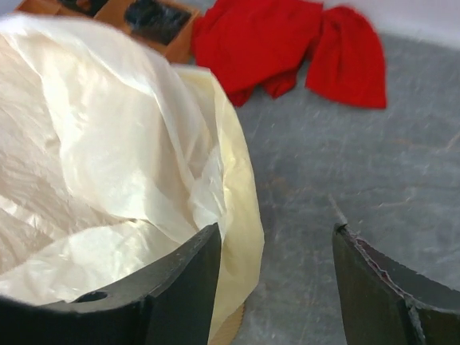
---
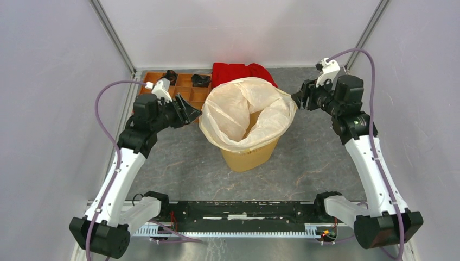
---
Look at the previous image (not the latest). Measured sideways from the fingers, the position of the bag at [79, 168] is 109 mm to the left.
